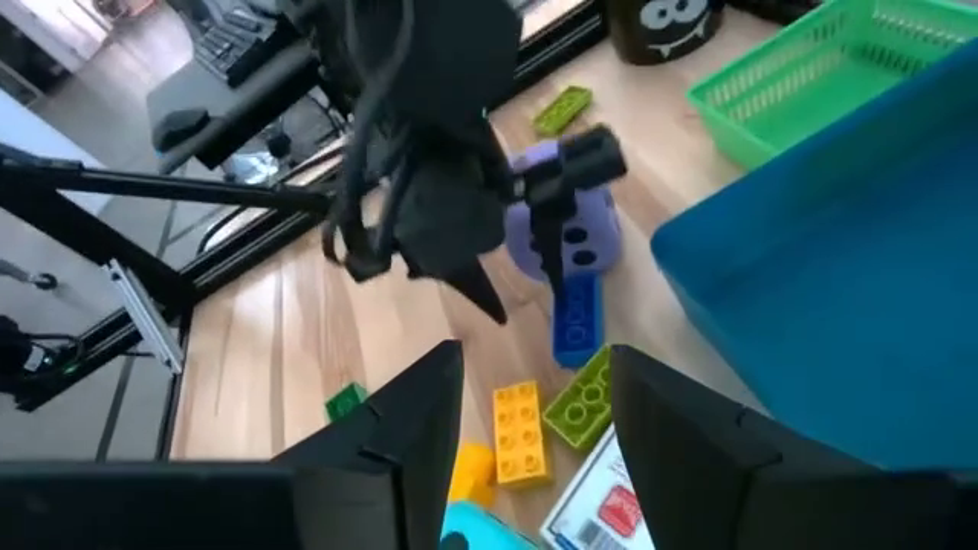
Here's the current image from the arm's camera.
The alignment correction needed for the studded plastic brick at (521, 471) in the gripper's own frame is 0.008 metres right and 0.163 metres down.
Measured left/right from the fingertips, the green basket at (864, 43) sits 0.278 metres right.
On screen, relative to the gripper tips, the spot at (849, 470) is lower.
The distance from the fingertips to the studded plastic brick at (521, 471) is 0.219 metres.
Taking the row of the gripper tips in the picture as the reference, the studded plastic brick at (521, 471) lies below it.
